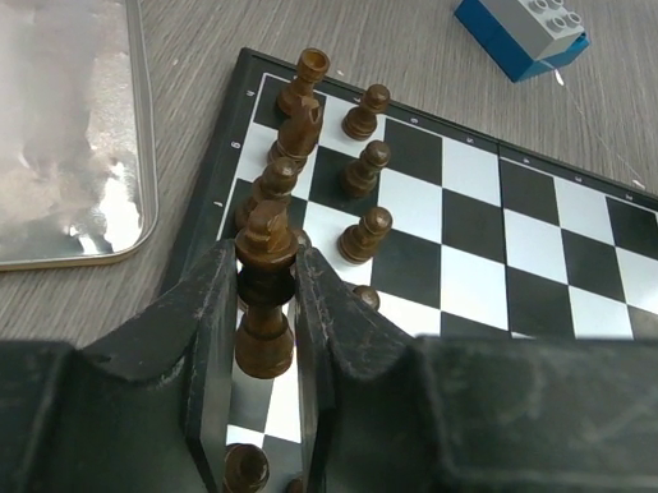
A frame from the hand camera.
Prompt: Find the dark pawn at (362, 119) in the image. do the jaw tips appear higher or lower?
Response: lower

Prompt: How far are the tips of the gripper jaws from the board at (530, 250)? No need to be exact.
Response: about 0.16m

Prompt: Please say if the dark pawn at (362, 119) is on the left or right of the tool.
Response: right

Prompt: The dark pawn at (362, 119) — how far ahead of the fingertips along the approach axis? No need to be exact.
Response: about 0.11m

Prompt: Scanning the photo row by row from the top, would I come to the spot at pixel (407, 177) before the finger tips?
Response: yes

